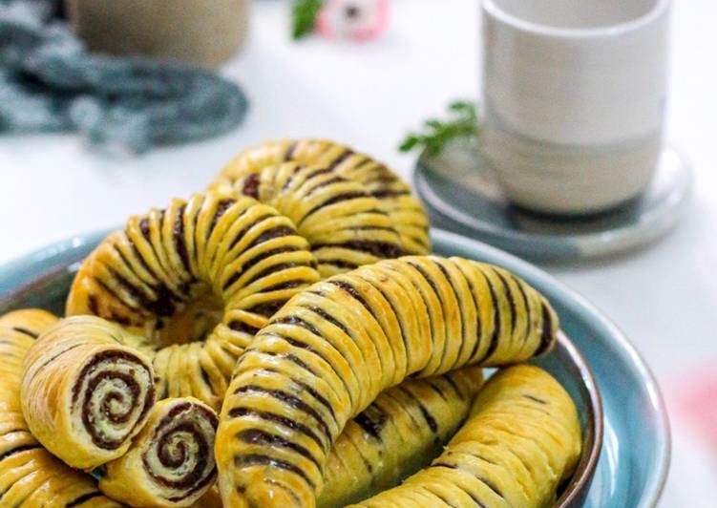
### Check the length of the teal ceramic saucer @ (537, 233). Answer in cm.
Estimated 12.8 centimeters.

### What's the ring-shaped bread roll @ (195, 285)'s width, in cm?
It's about 9.2 centimeters across.

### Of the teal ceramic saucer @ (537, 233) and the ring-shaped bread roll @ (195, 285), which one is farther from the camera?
The teal ceramic saucer is further.

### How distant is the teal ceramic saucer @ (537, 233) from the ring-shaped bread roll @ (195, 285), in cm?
It comes to 23.2 centimeters.

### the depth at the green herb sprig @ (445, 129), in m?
Its depth is about 0.904 meters.

